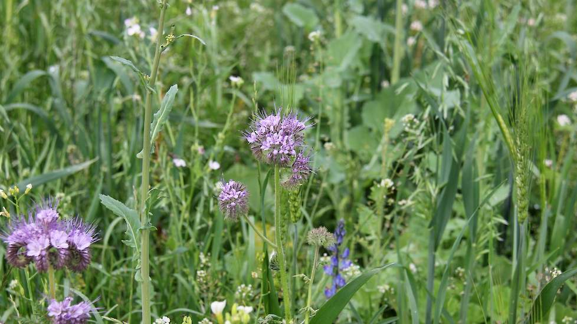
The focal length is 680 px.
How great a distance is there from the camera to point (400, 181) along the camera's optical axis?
7.11 ft

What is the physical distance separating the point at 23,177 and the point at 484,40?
5.68 feet

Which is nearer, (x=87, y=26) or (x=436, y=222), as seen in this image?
(x=436, y=222)

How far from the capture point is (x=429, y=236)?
185cm

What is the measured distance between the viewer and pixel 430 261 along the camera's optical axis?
1.86 meters

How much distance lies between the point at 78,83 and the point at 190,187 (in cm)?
70

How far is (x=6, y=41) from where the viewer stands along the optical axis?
2982 mm

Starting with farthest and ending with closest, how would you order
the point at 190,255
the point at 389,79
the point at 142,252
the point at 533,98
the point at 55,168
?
the point at 389,79 → the point at 55,168 → the point at 190,255 → the point at 533,98 → the point at 142,252

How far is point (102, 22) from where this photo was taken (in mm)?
3582

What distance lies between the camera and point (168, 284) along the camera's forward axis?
6.88 ft

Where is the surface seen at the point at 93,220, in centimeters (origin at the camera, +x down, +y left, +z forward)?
(19, 64, 221)

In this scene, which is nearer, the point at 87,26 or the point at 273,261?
the point at 273,261

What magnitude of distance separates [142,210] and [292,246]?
93cm

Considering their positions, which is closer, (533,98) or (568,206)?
(533,98)

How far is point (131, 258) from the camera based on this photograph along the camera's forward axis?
1.93 m

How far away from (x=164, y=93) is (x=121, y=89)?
594mm

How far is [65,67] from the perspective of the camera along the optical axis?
9.27ft

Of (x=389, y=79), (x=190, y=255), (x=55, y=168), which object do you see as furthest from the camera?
(x=389, y=79)

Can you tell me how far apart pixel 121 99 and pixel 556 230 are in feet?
5.44

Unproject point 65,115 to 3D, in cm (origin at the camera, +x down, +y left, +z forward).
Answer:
(-18, 85, 258)

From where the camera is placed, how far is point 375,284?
219cm

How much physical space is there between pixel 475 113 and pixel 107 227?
1.58 metres

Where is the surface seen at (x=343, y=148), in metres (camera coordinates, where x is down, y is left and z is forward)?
(-0.06, -0.24, 2.92)
